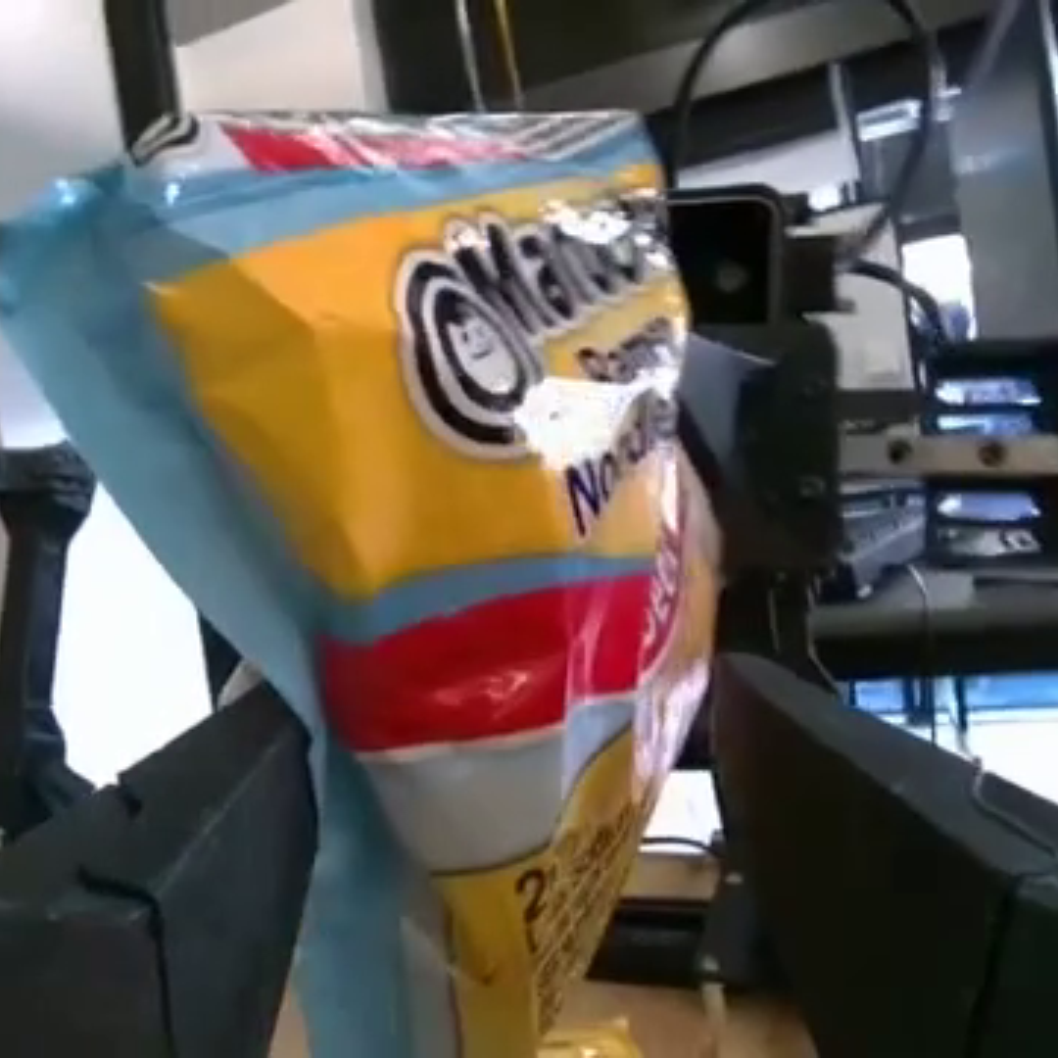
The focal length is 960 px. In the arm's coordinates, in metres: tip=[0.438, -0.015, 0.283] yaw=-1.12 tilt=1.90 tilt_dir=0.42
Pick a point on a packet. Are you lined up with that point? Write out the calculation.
Packet: pixel (421, 442)
Spot straight below the gripper: (545, 837)
Error right in the picture: about -0.009 m
Error up in the picture: about -0.019 m (measured in the arm's xy plane; from this camera angle, the point appears above the landing spot)
Picture right, in the arm's axes = (cos(yaw), sin(yaw)) = (cos(-1.12), sin(-1.12)) = (0.436, -0.900)
Picture up, in the arm's axes = (-sin(yaw), cos(yaw)) = (0.900, 0.436)
Move = error right * picture right + error up * picture up = -0.009 * (0.436, -0.900) + (-0.019) * (0.900, 0.436) = (-0.021, 0.000) m
Goal = tip + move = (0.438, -0.015) + (-0.021, 0.000) = (0.417, -0.015) m
Distance to move = sqrt((-0.021)^2 + 0.000^2) = 0.021 m
Lined up (within 0.02 m)? 0.021 >= 0.02, so no
